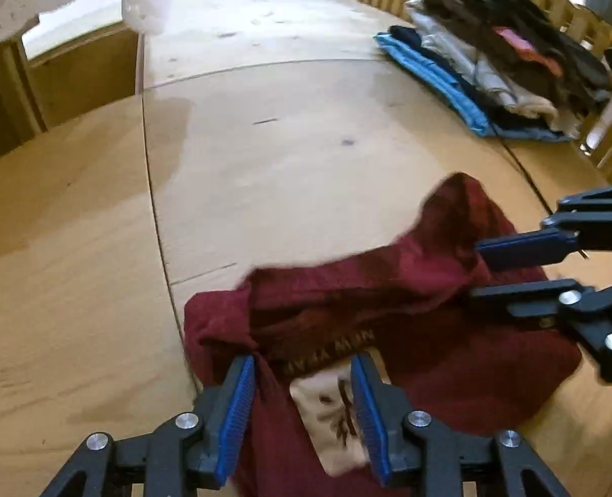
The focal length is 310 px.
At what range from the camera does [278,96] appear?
24.1 centimetres

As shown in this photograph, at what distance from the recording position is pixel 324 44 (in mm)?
344

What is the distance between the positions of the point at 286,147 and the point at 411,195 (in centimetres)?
8.6

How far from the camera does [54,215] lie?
0.500 ft

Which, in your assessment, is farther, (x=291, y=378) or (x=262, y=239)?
(x=262, y=239)

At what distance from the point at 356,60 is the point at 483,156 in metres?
0.191

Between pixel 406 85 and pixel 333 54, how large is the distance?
0.328 ft

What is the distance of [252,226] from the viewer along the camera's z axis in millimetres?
156

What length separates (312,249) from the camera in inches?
5.92

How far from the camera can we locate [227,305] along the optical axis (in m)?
0.112

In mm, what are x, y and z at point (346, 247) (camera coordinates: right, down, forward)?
(20, -1, 152)

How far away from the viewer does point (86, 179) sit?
172 millimetres

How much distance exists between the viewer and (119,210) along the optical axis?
157 mm

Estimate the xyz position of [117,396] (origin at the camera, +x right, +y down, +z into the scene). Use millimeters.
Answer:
(-78, 59, 100)

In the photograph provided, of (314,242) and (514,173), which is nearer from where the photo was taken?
(314,242)

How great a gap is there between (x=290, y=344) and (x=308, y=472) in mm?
49

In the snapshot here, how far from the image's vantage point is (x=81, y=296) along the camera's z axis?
12.4 centimetres

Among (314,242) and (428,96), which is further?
(428,96)

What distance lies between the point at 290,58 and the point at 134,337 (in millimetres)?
316

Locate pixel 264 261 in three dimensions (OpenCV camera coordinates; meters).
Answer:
(-0.019, 0.006, 0.144)

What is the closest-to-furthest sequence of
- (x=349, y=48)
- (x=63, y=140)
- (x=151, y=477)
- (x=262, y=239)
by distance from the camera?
(x=151, y=477), (x=262, y=239), (x=63, y=140), (x=349, y=48)

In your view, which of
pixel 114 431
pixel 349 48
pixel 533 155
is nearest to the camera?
pixel 114 431

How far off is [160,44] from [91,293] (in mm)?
407
